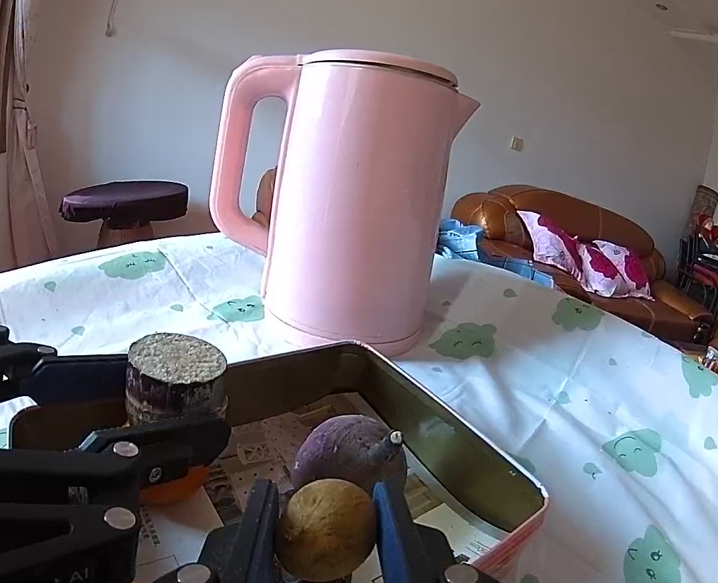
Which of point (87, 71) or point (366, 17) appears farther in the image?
point (366, 17)

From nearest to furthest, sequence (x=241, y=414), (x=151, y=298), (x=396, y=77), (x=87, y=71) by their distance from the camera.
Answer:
(x=241, y=414) < (x=396, y=77) < (x=151, y=298) < (x=87, y=71)

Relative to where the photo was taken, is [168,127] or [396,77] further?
[168,127]

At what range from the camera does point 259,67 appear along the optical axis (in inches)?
11.87

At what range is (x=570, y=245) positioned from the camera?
7.588 ft

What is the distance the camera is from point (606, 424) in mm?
296

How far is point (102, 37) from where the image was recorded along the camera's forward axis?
1.744 metres

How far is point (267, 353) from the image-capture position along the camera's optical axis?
0.314 metres

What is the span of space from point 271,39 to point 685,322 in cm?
312.9

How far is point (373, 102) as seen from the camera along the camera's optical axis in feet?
0.898

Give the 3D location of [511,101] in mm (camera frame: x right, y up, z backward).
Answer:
(1007, 1297, -2579)

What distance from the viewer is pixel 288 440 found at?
0.745ft

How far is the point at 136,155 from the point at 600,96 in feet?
10.425

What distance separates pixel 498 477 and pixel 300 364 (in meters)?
0.121

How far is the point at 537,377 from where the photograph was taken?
0.337 m

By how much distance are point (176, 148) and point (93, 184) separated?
49.9 centimetres

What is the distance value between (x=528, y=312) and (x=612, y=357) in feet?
0.294

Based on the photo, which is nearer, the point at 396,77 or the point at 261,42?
the point at 396,77

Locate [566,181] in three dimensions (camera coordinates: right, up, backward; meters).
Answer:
(1.522, 0.871, -2.901)

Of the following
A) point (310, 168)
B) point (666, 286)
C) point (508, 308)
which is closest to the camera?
point (310, 168)

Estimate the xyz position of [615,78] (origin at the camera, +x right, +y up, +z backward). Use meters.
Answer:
(2.014, 1.789, -2.700)

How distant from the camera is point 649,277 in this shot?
9.377ft

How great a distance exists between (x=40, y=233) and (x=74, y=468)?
2340mm
